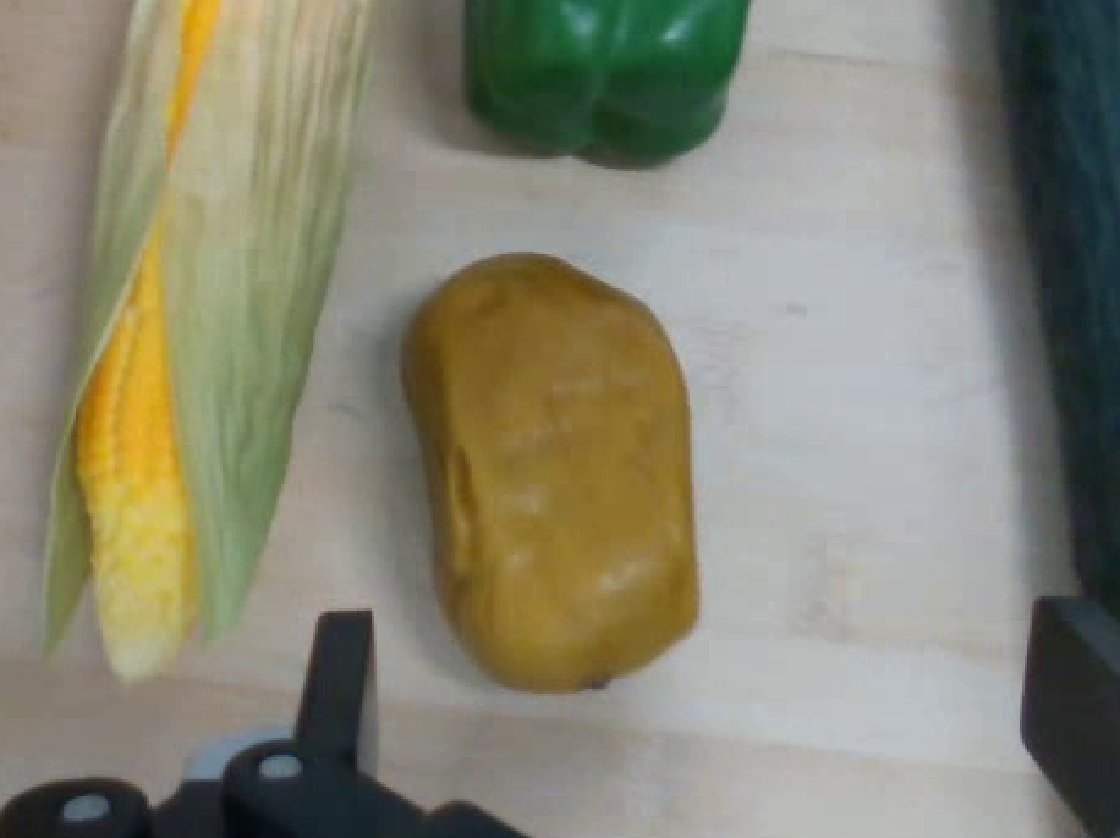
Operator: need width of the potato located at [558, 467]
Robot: 0.052 m
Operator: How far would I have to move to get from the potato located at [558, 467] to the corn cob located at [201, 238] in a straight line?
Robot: 0.085 m
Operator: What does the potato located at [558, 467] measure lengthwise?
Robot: 0.091 m
